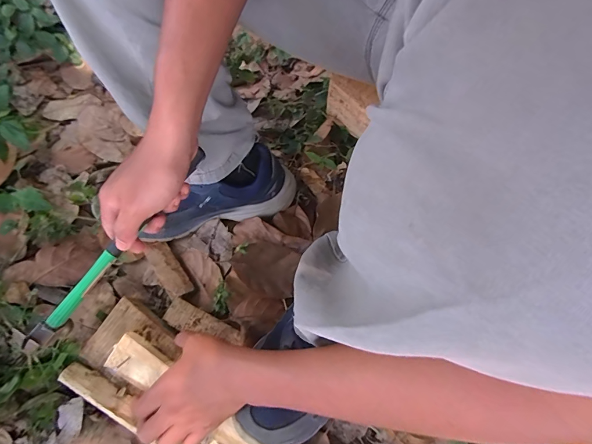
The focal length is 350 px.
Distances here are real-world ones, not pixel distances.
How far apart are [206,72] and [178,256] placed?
0.992 ft

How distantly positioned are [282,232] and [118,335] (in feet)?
0.835

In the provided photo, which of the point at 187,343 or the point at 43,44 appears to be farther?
the point at 43,44

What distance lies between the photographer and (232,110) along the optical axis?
0.448m

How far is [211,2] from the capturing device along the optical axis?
0.287 m

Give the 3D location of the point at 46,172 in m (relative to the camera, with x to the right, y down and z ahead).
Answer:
(-0.410, -0.081, 0.562)

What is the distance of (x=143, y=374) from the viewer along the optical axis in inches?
15.55

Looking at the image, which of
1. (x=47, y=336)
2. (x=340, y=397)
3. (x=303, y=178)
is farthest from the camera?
(x=303, y=178)

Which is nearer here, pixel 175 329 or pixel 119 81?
pixel 119 81

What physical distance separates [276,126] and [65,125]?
0.369 metres

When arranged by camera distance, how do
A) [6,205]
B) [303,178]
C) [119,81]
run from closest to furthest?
[119,81] < [6,205] < [303,178]

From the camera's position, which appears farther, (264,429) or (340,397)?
(264,429)

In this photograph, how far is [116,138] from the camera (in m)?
0.602

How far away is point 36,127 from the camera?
0.580 m

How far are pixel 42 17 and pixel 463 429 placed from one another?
0.896m

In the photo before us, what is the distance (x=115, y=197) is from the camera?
30.9 centimetres

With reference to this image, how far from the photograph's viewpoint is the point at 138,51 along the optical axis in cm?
37.8

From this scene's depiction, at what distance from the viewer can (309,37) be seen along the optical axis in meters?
0.401

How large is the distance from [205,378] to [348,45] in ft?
1.252

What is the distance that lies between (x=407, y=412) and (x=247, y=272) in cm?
27.6

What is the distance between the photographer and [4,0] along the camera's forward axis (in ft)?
2.055

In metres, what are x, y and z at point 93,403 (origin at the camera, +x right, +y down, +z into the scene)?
(-0.234, 0.209, 0.396)

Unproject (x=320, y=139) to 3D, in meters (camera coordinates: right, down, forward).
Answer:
(0.039, -0.136, 0.581)
